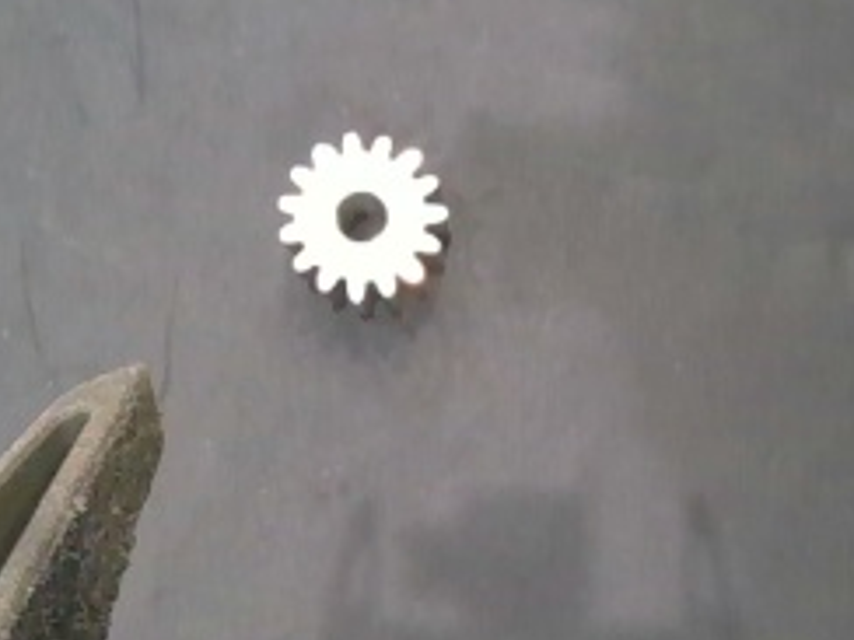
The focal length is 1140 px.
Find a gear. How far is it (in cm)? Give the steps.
Position in the image: (362, 229)
Opposite edges: (332, 149), (394, 294)
Span in the image = √((394 - 332)² + (294 - 149)²) = 158 px
Actual span ≈ 4.7 cm
Depth = focal length × actual span / span in the image = 1140 × 4.7 / 158 = 33.9 cm
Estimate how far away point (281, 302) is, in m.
0.37
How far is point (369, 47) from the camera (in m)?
0.37
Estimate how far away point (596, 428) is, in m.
0.37
